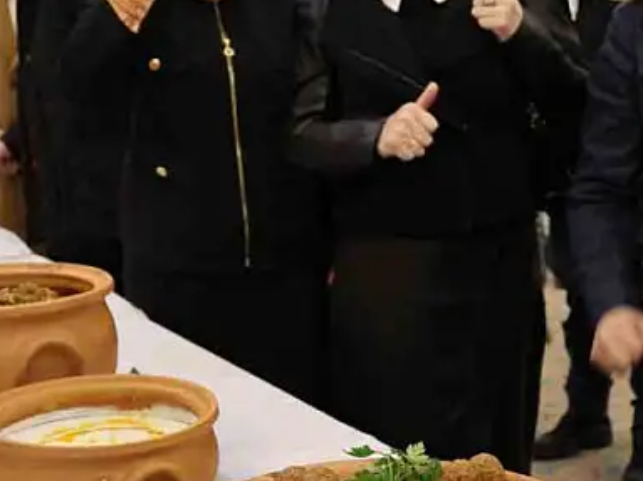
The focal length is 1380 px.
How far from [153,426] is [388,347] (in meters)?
0.89

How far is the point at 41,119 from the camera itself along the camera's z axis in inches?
128

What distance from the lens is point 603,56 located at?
1.94 meters

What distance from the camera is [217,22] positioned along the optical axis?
2.31 meters

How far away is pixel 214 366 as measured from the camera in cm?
178

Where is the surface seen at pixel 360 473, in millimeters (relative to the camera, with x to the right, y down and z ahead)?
(26, 150, 897)

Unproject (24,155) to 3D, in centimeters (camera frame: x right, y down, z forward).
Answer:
(-74, -22, 353)

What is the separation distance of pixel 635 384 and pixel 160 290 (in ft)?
2.66

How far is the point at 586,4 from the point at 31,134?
1.45 metres

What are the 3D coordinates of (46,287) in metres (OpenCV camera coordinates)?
(-0.29, 0.05, 1.51)

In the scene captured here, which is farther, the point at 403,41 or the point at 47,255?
the point at 47,255

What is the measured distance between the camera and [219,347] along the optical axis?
2321 millimetres

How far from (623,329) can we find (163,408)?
0.64 meters

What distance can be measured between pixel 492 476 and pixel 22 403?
0.53 meters

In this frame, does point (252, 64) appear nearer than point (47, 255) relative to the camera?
Yes

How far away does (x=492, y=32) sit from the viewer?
6.79 feet

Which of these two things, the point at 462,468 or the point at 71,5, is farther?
the point at 71,5

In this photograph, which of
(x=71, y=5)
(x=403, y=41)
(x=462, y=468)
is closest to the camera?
(x=462, y=468)

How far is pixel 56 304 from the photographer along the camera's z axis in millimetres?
1377

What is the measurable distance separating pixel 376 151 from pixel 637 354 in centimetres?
50

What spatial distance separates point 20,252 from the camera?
255cm

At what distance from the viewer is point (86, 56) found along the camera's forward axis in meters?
2.25

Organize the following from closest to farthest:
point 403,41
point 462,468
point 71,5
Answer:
point 462,468 → point 403,41 → point 71,5
